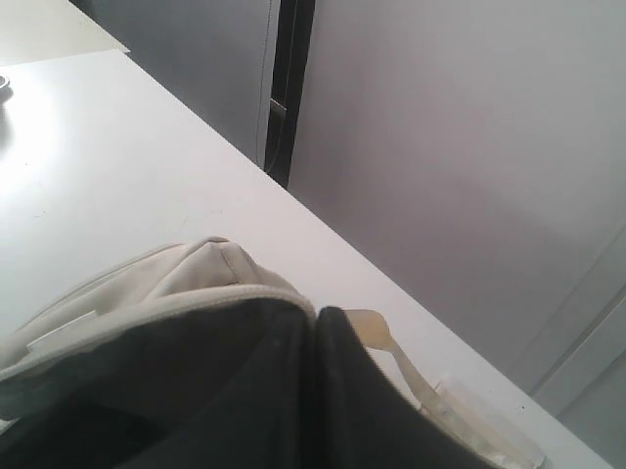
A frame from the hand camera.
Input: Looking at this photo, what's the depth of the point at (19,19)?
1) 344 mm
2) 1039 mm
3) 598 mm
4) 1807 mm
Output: 2
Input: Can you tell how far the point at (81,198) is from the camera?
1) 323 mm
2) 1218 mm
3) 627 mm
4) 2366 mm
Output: 3
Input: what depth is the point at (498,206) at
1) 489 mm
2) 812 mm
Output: 2
